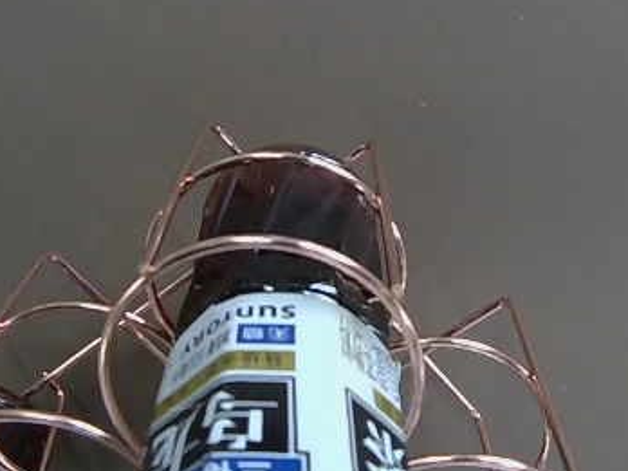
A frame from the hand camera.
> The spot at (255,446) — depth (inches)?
6.8 in
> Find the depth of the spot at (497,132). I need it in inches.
13.8 in
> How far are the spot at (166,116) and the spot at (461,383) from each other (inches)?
7.0 in
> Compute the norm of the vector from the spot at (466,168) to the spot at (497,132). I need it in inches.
0.8 in
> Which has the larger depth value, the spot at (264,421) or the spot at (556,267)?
The spot at (556,267)
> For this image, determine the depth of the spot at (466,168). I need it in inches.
14.0 in
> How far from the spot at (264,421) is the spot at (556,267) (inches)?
8.8 in
